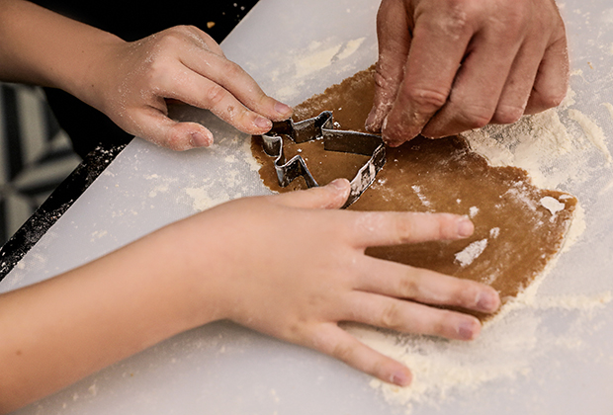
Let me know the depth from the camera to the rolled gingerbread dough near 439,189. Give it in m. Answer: It's about 0.338 m away.
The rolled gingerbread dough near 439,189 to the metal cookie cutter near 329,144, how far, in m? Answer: Roughly 0.063 m in a straight line.
